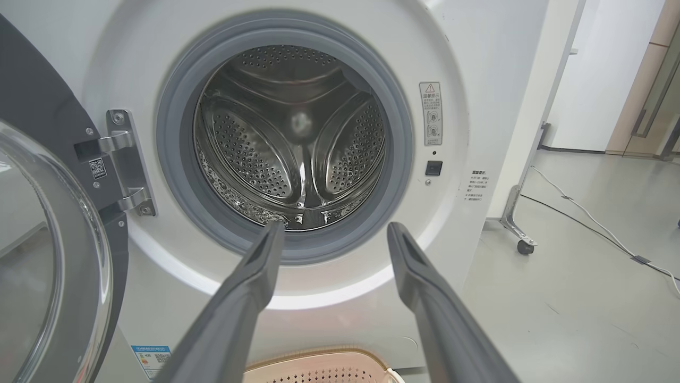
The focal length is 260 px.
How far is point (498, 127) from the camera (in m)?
0.299
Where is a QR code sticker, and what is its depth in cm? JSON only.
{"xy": [98, 168], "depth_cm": 25.9}
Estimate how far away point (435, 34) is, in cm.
26.0
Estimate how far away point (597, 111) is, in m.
2.447
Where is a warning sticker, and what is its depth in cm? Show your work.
Location: (431, 94)
Edge pixels: (429, 82), (435, 145)
Size in pixels = sqrt((435 - 429)**2 + (145 - 82)**2) = 63 px
Physical size ~ 7.0 cm
Distance from the camera = focal length * physical size / size in pixels = 260 * 7.0 / 63 = 28.9 cm
